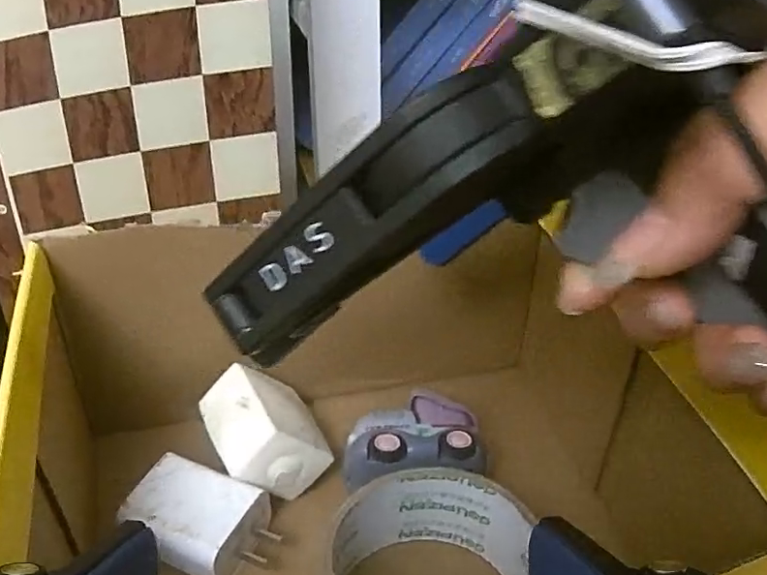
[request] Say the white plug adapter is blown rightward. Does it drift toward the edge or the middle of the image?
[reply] the middle
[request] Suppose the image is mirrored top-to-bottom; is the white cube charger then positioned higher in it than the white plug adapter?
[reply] no
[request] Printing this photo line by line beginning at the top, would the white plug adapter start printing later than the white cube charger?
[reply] yes
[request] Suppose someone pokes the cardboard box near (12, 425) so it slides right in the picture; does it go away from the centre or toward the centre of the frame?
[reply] toward the centre
